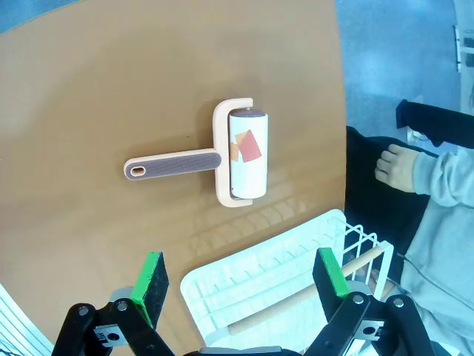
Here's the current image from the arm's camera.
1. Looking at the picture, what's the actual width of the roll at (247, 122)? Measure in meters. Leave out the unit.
0.04
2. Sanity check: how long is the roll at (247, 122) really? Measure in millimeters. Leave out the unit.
105
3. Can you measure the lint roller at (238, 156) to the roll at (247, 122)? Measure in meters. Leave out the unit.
0.04
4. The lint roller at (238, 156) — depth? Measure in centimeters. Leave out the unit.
30
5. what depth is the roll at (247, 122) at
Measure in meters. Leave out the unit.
0.28
